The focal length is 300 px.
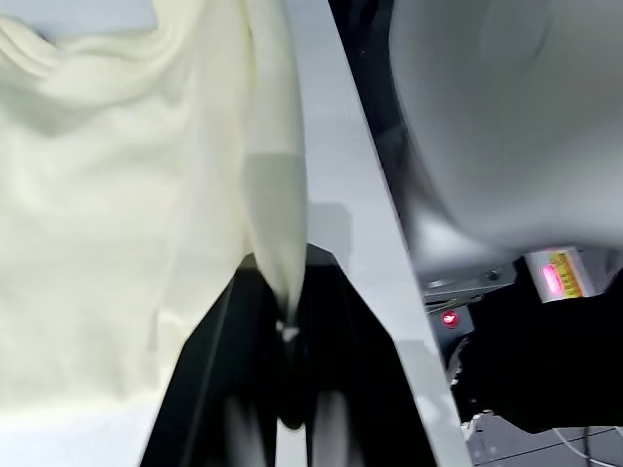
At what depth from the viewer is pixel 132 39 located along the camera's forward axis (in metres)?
0.22

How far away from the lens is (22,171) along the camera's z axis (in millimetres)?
168

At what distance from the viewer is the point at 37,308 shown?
5.99 inches

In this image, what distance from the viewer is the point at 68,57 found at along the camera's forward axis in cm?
20.4

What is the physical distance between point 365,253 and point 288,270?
0.12 metres

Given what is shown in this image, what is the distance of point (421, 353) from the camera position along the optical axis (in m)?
0.16

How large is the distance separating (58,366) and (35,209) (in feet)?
0.28

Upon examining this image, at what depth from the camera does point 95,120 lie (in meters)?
0.20

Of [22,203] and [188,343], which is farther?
[22,203]

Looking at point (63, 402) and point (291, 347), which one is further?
point (63, 402)

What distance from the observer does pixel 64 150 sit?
183mm

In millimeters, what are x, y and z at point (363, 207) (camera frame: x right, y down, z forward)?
(34, -17, 198)

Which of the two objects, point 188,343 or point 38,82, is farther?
point 38,82

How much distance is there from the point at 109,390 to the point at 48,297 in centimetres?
6.0

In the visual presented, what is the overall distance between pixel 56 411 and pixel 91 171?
0.12m

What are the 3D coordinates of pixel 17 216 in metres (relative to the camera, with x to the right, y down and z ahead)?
(-0.158, -0.009, 0.164)

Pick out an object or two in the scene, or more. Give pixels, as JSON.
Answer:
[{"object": "small tag", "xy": [557, 275]}]

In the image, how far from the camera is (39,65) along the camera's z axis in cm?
20.2
